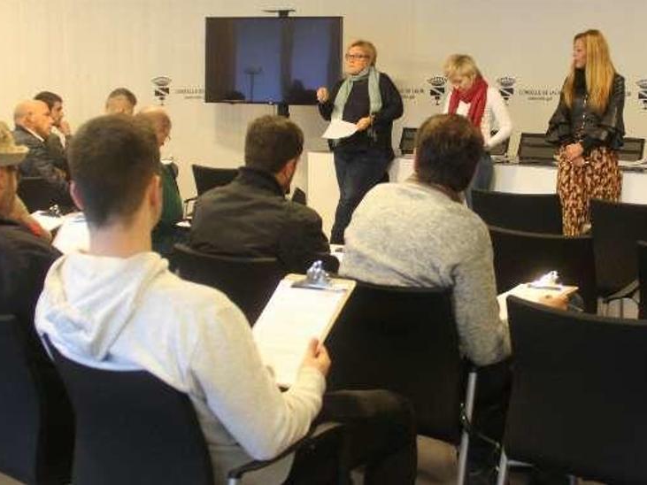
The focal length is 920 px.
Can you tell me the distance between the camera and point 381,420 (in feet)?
7.16

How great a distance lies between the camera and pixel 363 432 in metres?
2.16

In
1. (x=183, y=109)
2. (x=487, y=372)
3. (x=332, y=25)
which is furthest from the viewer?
(x=183, y=109)

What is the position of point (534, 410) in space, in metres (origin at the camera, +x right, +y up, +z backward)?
(0.53, -0.42, -2.28)

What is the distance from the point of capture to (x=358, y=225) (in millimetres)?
2595

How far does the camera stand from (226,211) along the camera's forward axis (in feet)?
10.1

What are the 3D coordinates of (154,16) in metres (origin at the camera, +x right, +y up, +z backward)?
(-1.60, 2.15, -8.89)

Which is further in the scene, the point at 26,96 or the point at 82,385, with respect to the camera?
the point at 26,96

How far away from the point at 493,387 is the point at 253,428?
3.70 feet

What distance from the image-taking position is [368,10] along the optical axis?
8250mm

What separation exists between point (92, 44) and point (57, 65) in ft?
1.30

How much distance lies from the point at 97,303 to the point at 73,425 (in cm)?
70

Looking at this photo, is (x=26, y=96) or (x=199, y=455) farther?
(x=26, y=96)

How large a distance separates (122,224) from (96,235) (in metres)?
0.06

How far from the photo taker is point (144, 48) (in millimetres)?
8964

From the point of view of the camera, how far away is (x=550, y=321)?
7.00 feet

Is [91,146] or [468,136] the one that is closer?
[91,146]

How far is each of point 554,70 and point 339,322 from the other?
575 centimetres

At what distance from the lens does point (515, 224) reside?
14.8 feet

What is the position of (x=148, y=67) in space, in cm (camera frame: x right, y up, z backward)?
(-169, 169, -902)

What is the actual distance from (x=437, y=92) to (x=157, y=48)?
9.12ft

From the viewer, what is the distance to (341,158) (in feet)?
22.4

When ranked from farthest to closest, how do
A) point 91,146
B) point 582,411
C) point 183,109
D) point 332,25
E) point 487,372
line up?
1. point 183,109
2. point 332,25
3. point 487,372
4. point 582,411
5. point 91,146
